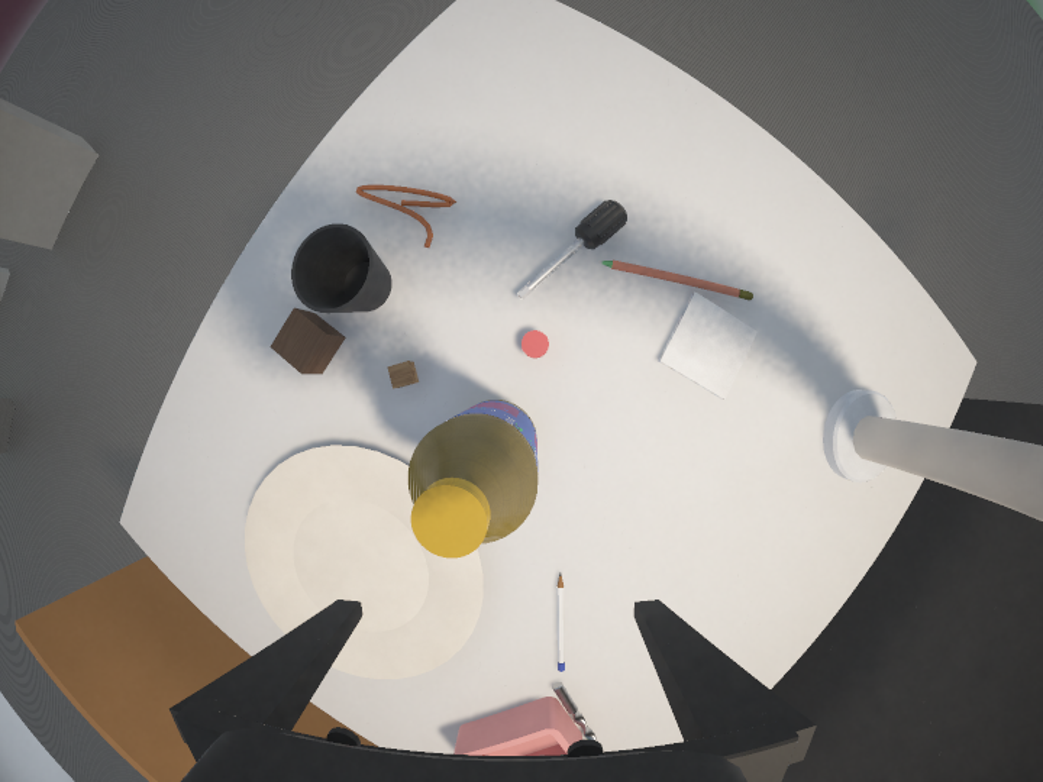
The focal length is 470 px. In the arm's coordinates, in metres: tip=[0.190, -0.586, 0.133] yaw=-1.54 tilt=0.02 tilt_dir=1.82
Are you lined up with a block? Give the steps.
Block: at (403, 374)
Where the gripper would land: (512, 512)
Gap right in the image ≈ -0.095 m
Gap up in the image ≈ 0.067 m
Image right, in the arm's axes = (cos(yaw), sin(yaw)) = (cos(-1.54), sin(-1.54)) = (0.031, -1.000)
Image up, in the arm's axes = (-sin(yaw), cos(yaw)) = (1.000, 0.031)
Move = gap right × image right + gap up × image up = -0.095 × (0.031, -1.000) + 0.067 × (1.000, 0.031) = (0.064, 0.097) m
Target = tip + move = (0.190, -0.586) + (0.064, 0.097) = (0.254, -0.489) m
Distance to move = √(0.064² + 0.097²) = 0.116 m
Lined up (within 0.02 m)? 0.116 ≥ 0.02, so no
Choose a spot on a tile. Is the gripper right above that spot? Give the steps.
Tile: at (707, 346)
Where the gripper would land: (512, 512)
Gap right in the image ≈ 0.160 m
Gap up in the image ≈ 0.084 m
Image right, in the arm's axes = (cos(yaw), sin(yaw)) = (cos(-1.54), sin(-1.54)) = (0.031, -1.000)
Image up, in the arm's axes = (-sin(yaw), cos(yaw)) = (1.000, 0.031)
Move = gap right × image right + gap up × image up = 0.160 × (0.031, -1.000) + 0.084 × (1.000, 0.031) = (0.089, -0.157) m
Target = tip + move = (0.190, -0.586) + (0.089, -0.157) = (0.279, -0.743) m
Distance to move = √(0.089² + (-0.157)²) = 0.180 m
Lined up (within 0.02 m)? 0.180 ≥ 0.02, so no
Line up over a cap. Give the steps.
Cap: at (535, 343)
Where the gripper would land: (512, 512)
Gap right in the image ≈ 0.013 m
Gap up in the image ≈ 0.088 m
Image right, in the arm's axes = (cos(yaw), sin(yaw)) = (cos(-1.54), sin(-1.54)) = (0.031, -1.000)
Image up, in the arm's axes = (-sin(yaw), cos(yaw)) = (1.000, 0.031)
Move = gap right × image right + gap up × image up = 0.013 × (0.031, -1.000) + 0.088 × (1.000, 0.031) = (0.088, -0.010) m
Target = tip + move = (0.190, -0.586) + (0.088, -0.010) = (0.278, -0.596) m
Distance to move = √(0.088² + (-0.010)²) = 0.089 m
Lined up already (within 0.02 m)? 0.089 ≥ 0.02, so no
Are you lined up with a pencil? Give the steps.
Pencil: at (561, 623)
Where the gripper would land: (512, 512)
Gap right in the image ≈ 0.032 m
Gap up in the image ≈ -0.162 m
Image right, in the arm's axes = (cos(yaw), sin(yaw)) = (cos(-1.54), sin(-1.54)) = (0.031, -1.000)
Image up, in the arm's axes = (-sin(yaw), cos(yaw)) = (1.000, 0.031)
Move = gap right × image right + gap up × image up = 0.032 × (0.031, -1.000) + (-0.162) × (1.000, 0.031) = (-0.161, -0.037) m
Target = tip + move = (0.190, -0.586) + (-0.161, -0.037) = (0.029, -0.623) m
Distance to move = √((-0.161)² + (-0.037)²) = 0.165 m
Lined up (within 0.02 m)? 0.165 ≥ 0.02, so no
